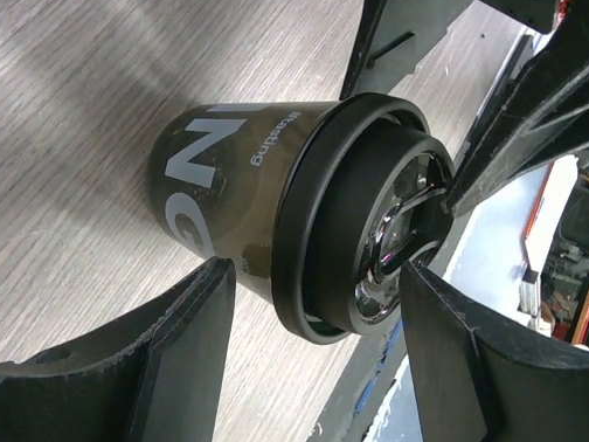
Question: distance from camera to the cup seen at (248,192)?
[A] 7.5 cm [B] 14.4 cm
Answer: [B] 14.4 cm

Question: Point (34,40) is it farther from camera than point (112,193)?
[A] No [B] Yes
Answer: [A] No

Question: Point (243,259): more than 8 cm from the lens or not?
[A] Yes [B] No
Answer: [A] Yes

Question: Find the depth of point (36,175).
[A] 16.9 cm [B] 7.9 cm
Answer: [A] 16.9 cm

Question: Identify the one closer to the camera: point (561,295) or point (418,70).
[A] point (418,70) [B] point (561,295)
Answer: [A] point (418,70)

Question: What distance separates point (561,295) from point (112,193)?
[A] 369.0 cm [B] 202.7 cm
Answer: [A] 369.0 cm

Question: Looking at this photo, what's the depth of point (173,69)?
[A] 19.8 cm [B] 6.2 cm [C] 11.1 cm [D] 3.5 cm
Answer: [A] 19.8 cm

